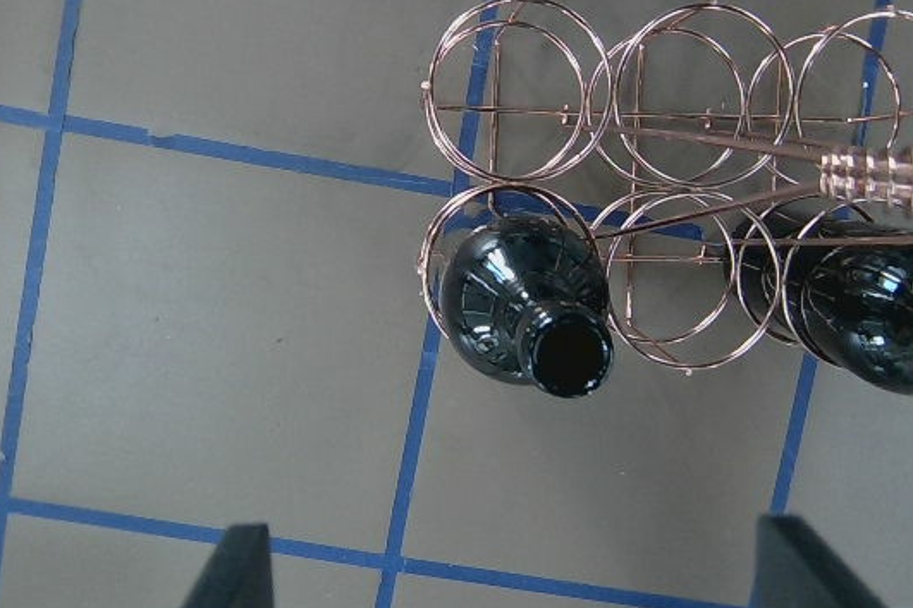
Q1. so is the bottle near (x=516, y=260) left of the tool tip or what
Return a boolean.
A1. false

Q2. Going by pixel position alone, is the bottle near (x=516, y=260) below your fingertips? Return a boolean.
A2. false

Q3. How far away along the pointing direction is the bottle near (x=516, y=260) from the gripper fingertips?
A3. 16.8 cm

